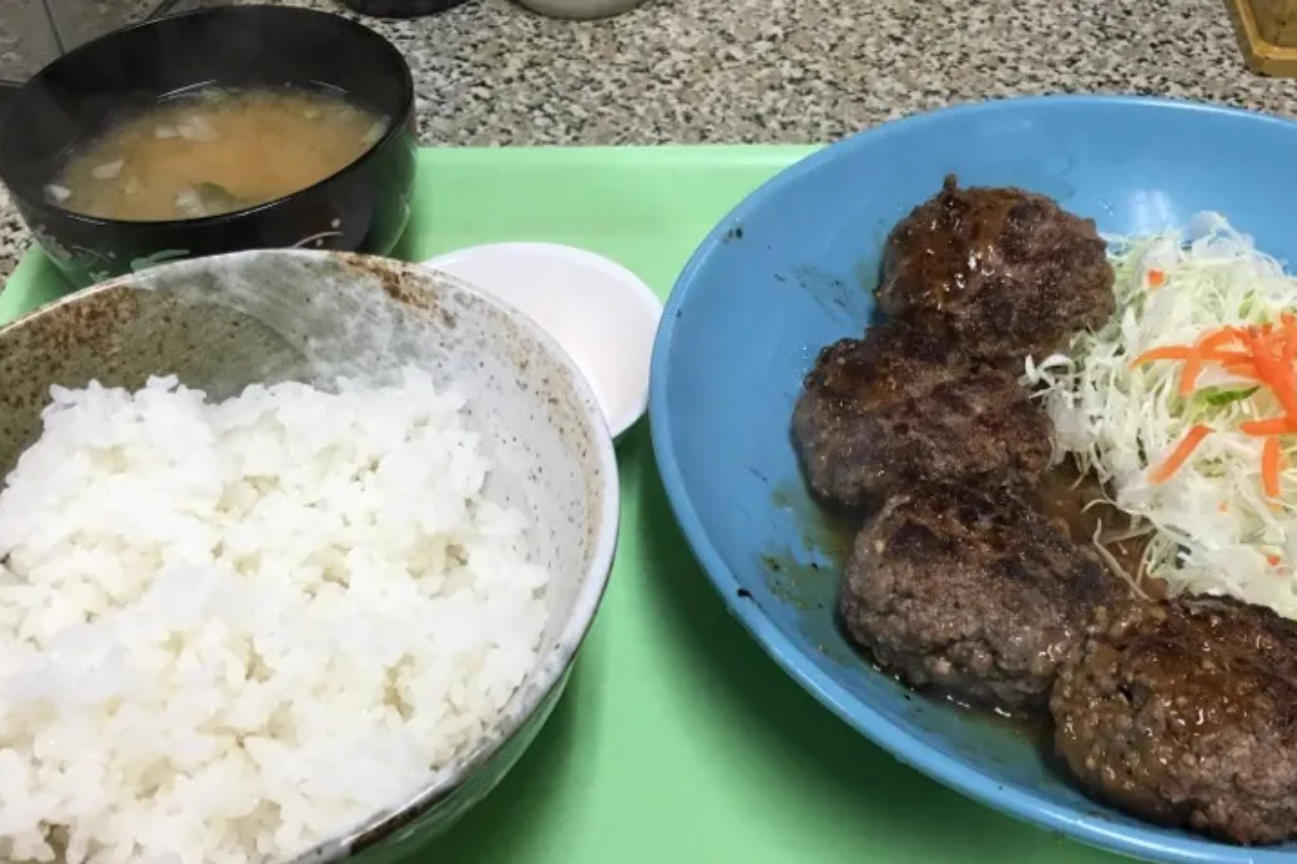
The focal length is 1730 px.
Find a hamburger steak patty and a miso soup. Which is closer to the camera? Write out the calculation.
Hamburger steak patty: at (1223, 725), depth ≈ 34.1 cm
Miso soup: at (216, 153), depth ≈ 46.8 cm
Depths: 34.1 < 46.8
Answer: hamburger steak patty
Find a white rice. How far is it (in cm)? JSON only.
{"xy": [216, 625], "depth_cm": 34.4}
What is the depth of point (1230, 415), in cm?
43.2
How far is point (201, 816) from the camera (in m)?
0.324
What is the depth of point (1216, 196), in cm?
47.4
